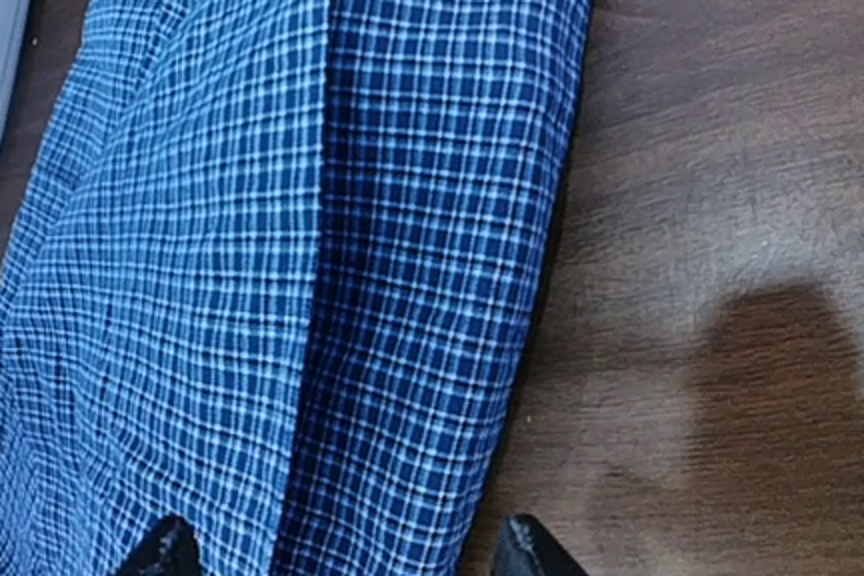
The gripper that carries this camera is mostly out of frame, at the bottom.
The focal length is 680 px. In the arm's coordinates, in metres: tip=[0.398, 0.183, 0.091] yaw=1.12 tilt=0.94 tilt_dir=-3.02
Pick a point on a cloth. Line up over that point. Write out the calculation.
Cloth: at (257, 325)
Where the gripper would land: (538, 492)
Gap right in the picture ≈ -0.050 m
Gap up in the picture ≈ 0.044 m
Picture right, in the arm's axes = (cos(yaw), sin(yaw)) = (cos(1.12), sin(1.12)) = (0.436, 0.900)
Picture up, in the arm's axes = (-sin(yaw), cos(yaw)) = (-0.900, 0.436)
Move = gap right · picture right + gap up · picture up = -0.050 · (0.436, 0.900) + 0.044 · (-0.900, 0.436) = (-0.061, -0.026) m
New position = tip + move = (0.398, 0.183) + (-0.061, -0.026) = (0.337, 0.157) m
Distance to move = √((-0.061)² + (-0.026)²) = 0.066 m
Lined up to begin with (within 0.02 m)? 0.066 ≥ 0.02, so no
